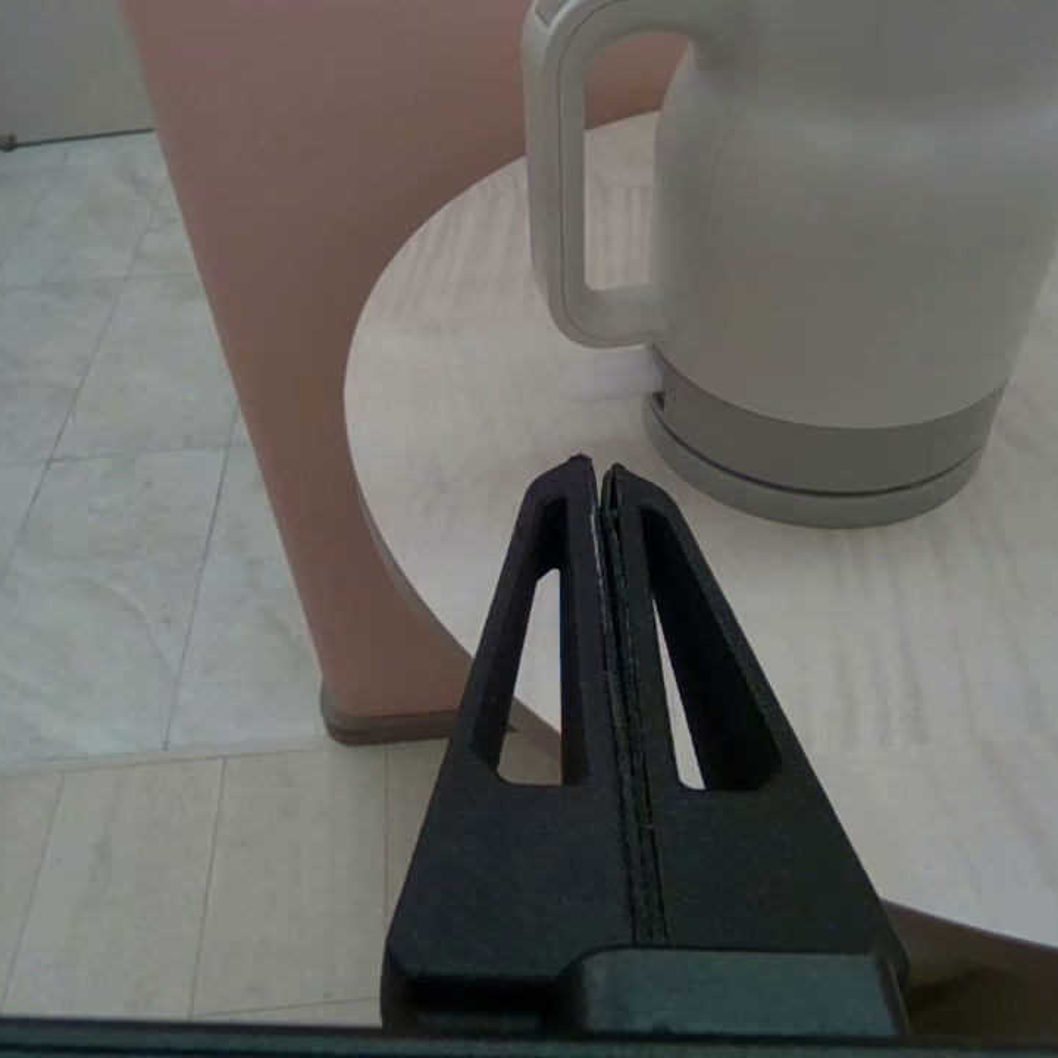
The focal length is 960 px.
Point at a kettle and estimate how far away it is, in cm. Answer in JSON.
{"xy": [848, 250], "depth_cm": 28.9}
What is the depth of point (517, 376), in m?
0.418
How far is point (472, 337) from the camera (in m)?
0.439
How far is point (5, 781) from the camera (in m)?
1.135
